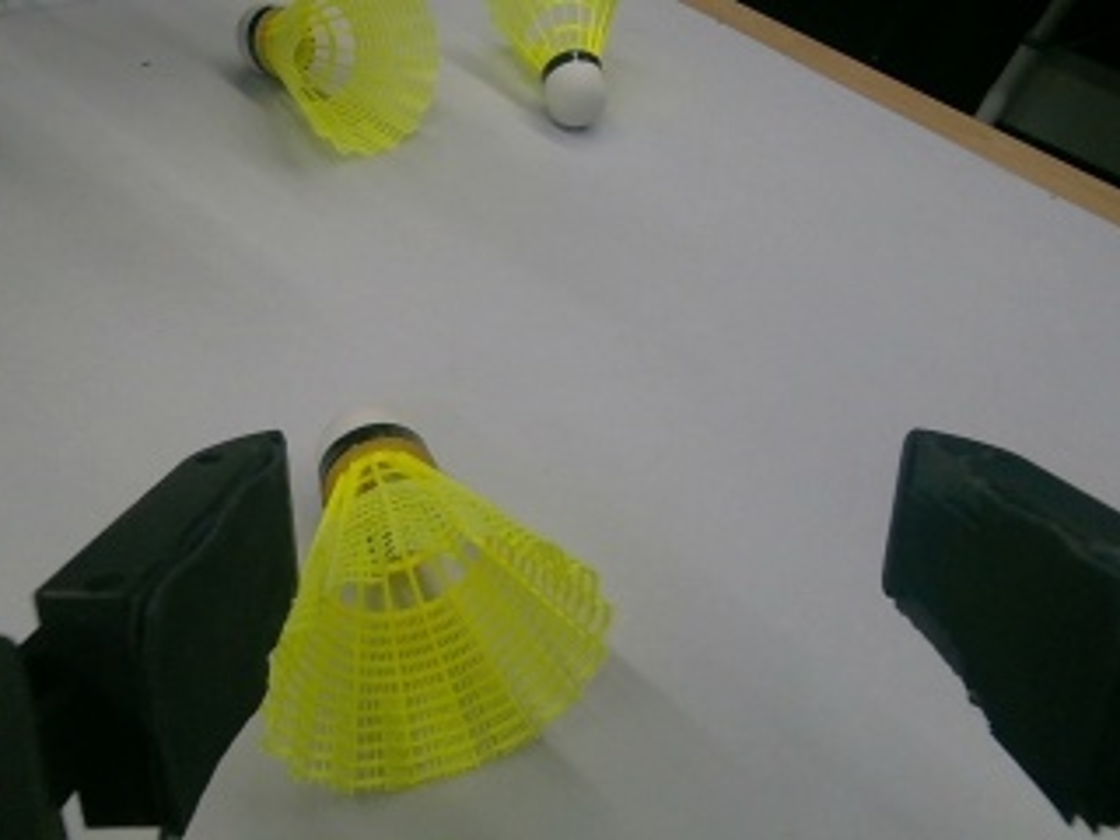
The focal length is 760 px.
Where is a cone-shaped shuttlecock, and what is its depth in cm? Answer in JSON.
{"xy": [428, 621], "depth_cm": 17.1}
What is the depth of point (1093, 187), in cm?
42.8
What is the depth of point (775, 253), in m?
0.30
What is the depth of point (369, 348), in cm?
22.7
